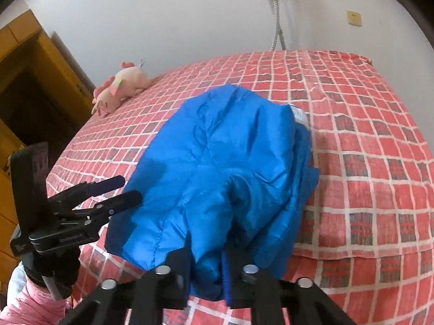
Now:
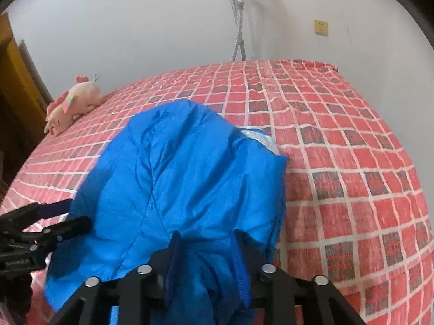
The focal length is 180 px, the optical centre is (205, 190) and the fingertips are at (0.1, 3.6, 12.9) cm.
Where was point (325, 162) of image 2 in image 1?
[354, 147]
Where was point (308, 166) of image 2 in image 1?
[340, 148]
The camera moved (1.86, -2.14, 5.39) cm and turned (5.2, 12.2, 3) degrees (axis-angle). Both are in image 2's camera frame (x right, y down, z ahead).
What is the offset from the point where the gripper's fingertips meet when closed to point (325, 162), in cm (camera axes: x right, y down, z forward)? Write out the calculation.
In image 1: (354, 147)
Lens distortion: too large to triangulate
Depth by eye ≈ 21.7 cm
Right of the camera ≈ 17.5 cm
Down from the camera ≈ -4.0 cm
From the fingertips = (right, down, depth) − fingertips = (17.5, -4.0, 21.7) − (0.1, 3.6, 12.9) = (17.4, -7.6, 8.8) cm
If I closed now, would that point be between the fingertips? no
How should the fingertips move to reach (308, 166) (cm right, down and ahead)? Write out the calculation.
In image 1: (340, 148)
Lens distortion: too large to triangulate
Depth by eye ≈ 22.2 cm
Right of the camera ≈ 14.5 cm
Down from the camera ≈ -3.4 cm
From the fingertips = (right, down, depth) − fingertips = (14.5, -3.4, 22.2) − (0.1, 3.6, 12.9) = (14.4, -7.0, 9.3) cm
If I closed now, would that point be between the fingertips? no
